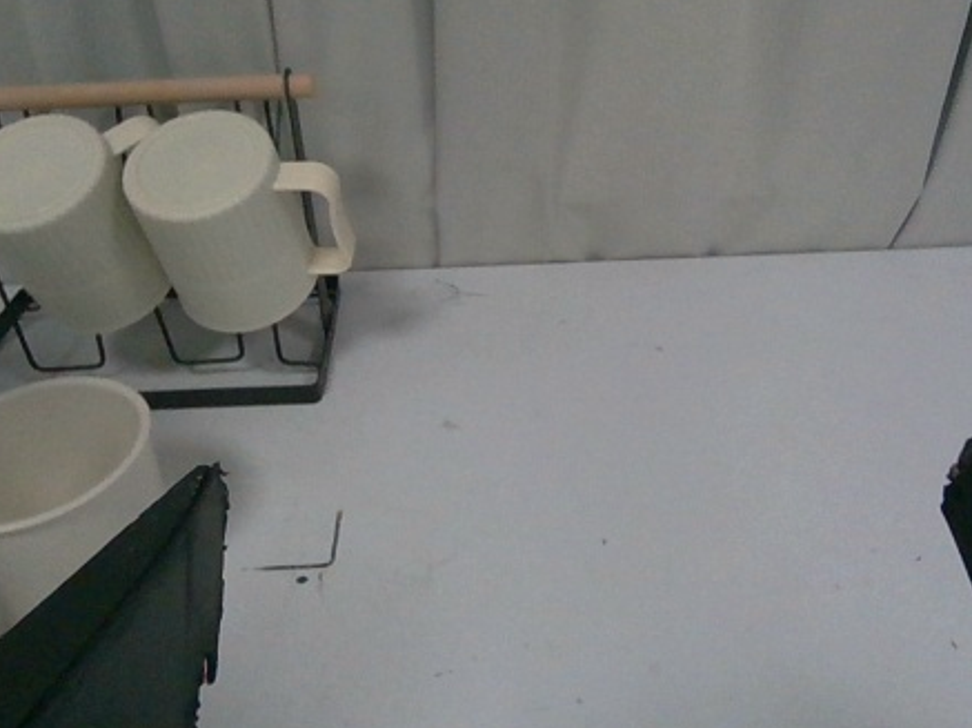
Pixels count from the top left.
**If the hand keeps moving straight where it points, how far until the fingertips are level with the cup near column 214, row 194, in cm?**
approx. 30.4cm

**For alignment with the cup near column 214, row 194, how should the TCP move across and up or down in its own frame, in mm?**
left 134mm / down 109mm

